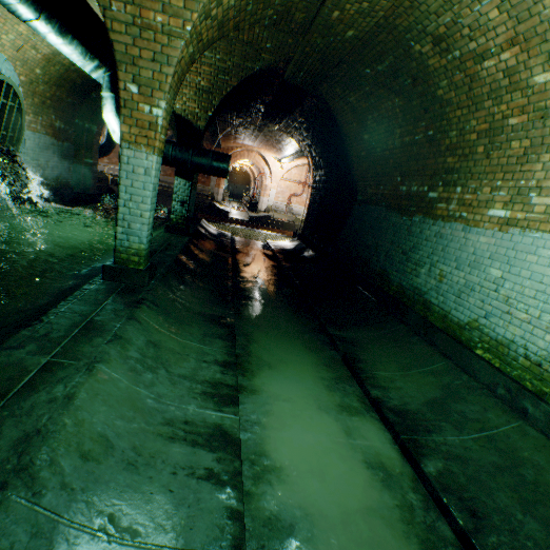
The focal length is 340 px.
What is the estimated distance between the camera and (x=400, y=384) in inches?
172

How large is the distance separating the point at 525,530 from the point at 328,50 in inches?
283

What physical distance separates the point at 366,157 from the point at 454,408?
6.94 m

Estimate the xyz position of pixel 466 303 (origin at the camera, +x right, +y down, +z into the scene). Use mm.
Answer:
(2713, 434, 4901)

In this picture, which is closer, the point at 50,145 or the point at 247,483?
the point at 247,483

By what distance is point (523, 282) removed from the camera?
4.11 meters

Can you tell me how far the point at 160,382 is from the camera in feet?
10.2

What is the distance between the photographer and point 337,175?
1150 centimetres

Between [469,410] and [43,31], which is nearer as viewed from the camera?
[469,410]

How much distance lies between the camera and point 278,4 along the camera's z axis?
201 inches

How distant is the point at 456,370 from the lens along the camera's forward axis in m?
4.48

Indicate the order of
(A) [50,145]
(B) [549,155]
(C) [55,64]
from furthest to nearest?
(A) [50,145], (C) [55,64], (B) [549,155]

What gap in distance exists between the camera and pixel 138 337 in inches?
138

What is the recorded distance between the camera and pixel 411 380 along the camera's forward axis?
4.46m

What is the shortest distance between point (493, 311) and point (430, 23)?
3.90m

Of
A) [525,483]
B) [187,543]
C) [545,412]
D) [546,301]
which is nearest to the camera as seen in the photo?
[187,543]

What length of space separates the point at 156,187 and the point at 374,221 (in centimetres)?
535

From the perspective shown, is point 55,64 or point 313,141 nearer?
point 55,64

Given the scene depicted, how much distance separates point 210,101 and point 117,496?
8.68 m

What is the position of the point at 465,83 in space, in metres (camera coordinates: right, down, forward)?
(2.64, -2.64, 5.04)

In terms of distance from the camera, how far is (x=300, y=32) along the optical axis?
618 cm

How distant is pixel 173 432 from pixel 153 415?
0.23 meters

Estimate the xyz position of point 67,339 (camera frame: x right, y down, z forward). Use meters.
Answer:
(-1.92, 0.61, 3.01)
